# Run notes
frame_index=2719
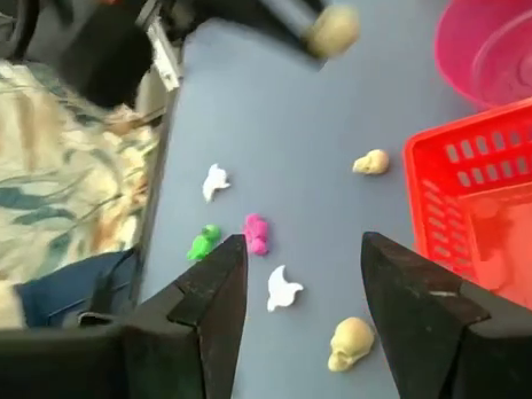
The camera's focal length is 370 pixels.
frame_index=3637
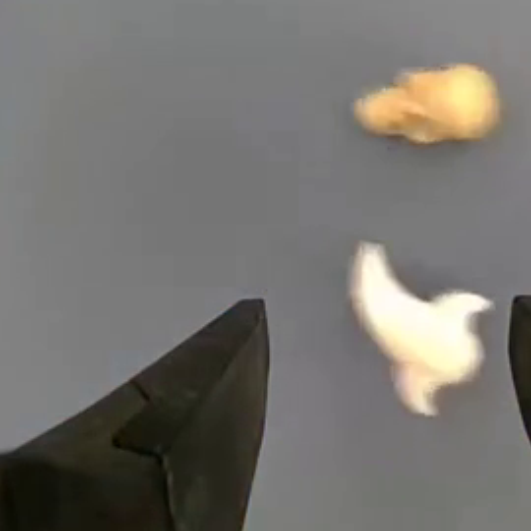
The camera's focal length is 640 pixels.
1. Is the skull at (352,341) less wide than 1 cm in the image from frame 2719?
No
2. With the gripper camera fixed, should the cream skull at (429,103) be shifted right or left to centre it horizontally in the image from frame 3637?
Left
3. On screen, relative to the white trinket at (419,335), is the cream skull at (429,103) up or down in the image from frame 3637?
Up
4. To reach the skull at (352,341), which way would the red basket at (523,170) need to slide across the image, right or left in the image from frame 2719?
Left
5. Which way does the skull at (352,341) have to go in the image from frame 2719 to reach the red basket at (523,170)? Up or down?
Up
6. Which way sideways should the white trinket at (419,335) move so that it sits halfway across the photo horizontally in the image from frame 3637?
Left
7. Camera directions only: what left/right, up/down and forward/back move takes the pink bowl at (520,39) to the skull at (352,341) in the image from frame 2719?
11.2 cm to the left / 18.0 cm down / 2.6 cm back
